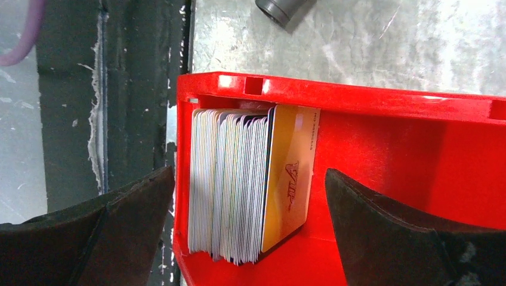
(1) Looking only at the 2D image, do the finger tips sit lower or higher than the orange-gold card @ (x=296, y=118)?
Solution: lower
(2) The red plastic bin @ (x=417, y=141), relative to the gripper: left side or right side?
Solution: right
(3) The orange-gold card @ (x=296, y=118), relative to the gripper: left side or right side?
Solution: right
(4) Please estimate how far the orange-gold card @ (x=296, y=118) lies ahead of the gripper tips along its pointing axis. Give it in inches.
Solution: ~1.0 inches
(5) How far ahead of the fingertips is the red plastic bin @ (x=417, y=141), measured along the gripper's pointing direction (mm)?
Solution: ~28 millimetres
